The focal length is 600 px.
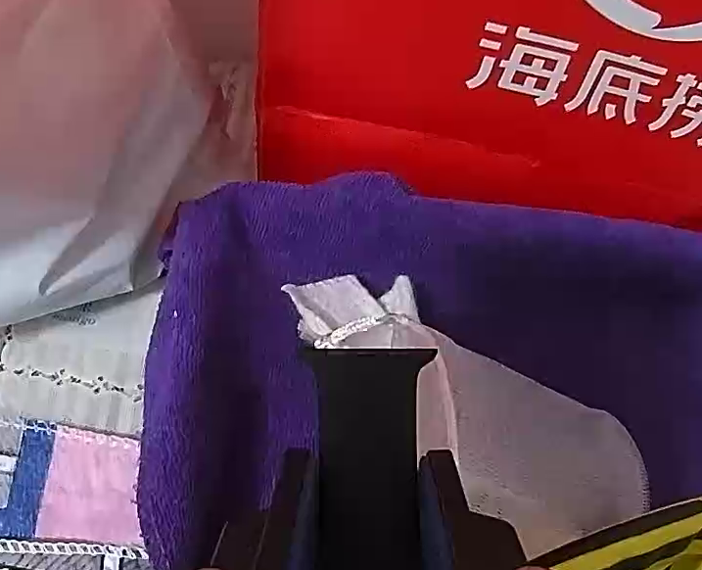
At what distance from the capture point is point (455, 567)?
0.268 feet

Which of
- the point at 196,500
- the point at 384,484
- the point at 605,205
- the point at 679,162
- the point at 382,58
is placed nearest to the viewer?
the point at 384,484

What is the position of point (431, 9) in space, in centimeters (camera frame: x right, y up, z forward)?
(2.3, 7.9, 15.9)

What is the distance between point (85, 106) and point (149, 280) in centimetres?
7.3

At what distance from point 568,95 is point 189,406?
0.149 m

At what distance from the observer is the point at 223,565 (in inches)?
3.32

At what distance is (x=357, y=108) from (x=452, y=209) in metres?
0.047

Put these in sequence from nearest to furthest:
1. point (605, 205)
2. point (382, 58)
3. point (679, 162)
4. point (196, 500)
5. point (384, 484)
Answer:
point (384, 484), point (196, 500), point (382, 58), point (679, 162), point (605, 205)

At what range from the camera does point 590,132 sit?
0.191 meters

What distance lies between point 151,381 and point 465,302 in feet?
0.371

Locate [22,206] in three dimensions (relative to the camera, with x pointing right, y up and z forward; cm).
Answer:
(-9.0, 2.2, 14.7)

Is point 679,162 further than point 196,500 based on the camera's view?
Yes

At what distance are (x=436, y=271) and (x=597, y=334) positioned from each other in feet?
0.237

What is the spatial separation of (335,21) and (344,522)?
136mm

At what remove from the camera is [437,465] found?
11.3cm

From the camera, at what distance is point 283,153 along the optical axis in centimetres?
21.5

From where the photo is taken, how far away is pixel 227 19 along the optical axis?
0.744ft

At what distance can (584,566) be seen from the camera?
119 millimetres

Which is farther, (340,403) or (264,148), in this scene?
(264,148)

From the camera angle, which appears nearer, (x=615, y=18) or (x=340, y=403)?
(x=340, y=403)

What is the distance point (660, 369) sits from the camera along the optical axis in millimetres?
220

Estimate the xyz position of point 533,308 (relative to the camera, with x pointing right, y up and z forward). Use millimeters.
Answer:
(69, -9, 220)

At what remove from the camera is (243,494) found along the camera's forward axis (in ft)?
0.541
